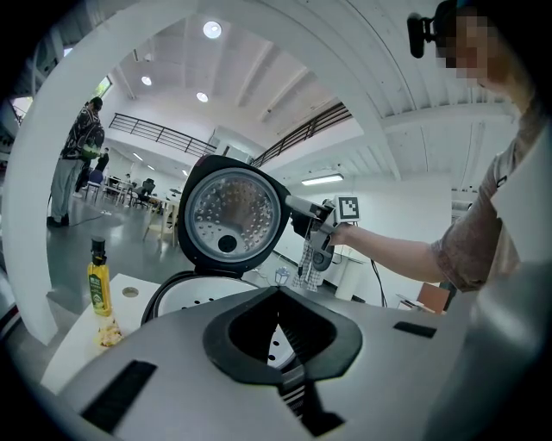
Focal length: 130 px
<question>Estimate the camera's range to point x=171, y=165. [meters]</question>
<answer>Approx. 5.25m</answer>
<question>What's the depth to point x=329, y=220, in meters?</question>
<answer>Approx. 0.28m</answer>
<question>Quick one: depth of point x=255, y=121, in meters?</question>
<answer>Approx. 6.03m</answer>
<question>Point x=212, y=123 — depth, in meters?</question>
<answer>Approx. 5.14m</answer>
